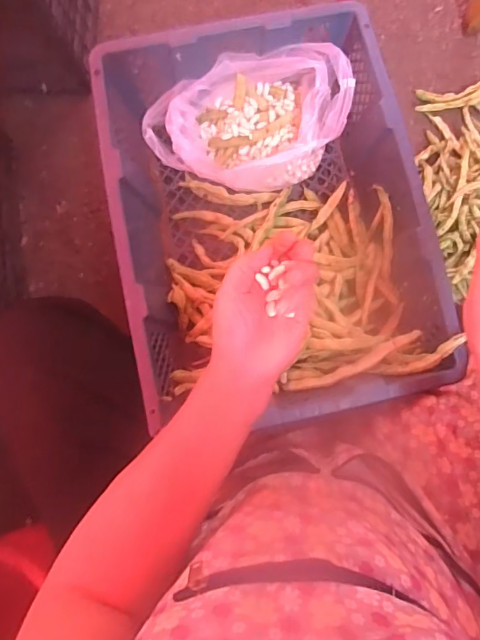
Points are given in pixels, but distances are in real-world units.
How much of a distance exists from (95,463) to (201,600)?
22.5 centimetres

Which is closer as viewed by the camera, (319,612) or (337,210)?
(319,612)

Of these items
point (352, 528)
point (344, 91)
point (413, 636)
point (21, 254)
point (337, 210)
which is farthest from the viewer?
point (21, 254)

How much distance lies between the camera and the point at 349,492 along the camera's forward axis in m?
0.456

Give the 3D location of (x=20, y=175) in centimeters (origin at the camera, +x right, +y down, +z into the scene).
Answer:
(-46.1, -31.1, 98.4)

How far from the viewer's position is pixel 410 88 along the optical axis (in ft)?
3.090

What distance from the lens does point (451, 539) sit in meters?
0.444

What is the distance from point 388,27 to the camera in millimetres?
961

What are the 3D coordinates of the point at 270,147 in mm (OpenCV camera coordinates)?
(44, -251, 646)

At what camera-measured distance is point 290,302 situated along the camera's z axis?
376 mm

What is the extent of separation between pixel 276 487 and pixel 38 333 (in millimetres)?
281

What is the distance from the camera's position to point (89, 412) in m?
0.503

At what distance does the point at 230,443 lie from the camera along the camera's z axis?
39.5cm

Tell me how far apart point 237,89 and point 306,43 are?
4.44 inches

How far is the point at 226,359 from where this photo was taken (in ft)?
1.272

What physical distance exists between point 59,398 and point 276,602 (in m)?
0.294

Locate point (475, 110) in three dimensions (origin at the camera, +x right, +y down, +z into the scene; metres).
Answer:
(0.507, -0.455, 0.941)

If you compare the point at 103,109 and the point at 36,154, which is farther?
the point at 36,154

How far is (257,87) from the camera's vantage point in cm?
62.1

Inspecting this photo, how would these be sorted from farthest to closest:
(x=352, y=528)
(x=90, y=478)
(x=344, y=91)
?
(x=344, y=91) → (x=90, y=478) → (x=352, y=528)

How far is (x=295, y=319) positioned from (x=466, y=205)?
0.654 m

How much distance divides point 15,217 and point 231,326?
77.9 cm

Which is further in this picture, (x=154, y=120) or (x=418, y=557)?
(x=154, y=120)
